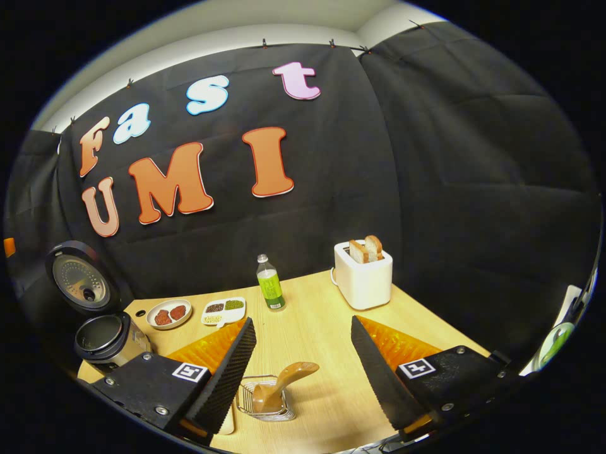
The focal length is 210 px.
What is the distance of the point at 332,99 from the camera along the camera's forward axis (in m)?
0.726

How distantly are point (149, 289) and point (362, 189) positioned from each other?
1163 mm

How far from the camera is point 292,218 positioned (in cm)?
81.5

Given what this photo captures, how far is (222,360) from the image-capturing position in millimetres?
78

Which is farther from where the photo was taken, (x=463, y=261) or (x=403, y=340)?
(x=463, y=261)

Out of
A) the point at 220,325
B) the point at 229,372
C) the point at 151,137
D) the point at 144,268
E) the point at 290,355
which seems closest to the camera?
the point at 229,372

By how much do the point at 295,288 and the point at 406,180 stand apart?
708mm

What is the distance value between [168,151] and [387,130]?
97.9cm

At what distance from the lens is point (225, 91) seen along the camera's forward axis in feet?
2.060

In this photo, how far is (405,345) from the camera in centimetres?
8.7

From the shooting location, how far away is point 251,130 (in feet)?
2.300

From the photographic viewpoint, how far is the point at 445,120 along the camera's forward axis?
1.739 ft

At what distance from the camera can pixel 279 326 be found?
505 millimetres

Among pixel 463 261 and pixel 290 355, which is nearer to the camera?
pixel 290 355

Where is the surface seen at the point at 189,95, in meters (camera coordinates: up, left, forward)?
(0.660, 0.493, 0.594)

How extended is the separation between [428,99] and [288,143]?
0.646 meters

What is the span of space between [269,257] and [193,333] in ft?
1.530

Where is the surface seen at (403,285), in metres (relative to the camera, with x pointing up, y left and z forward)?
(-0.345, -0.531, 0.931)

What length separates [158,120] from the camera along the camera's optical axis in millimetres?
592

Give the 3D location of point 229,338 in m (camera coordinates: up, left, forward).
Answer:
(-0.081, 0.047, 0.106)

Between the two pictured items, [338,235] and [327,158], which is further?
[338,235]

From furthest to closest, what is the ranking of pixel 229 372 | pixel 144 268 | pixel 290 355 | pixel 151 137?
pixel 144 268 → pixel 151 137 → pixel 290 355 → pixel 229 372

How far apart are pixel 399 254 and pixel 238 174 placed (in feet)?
2.850
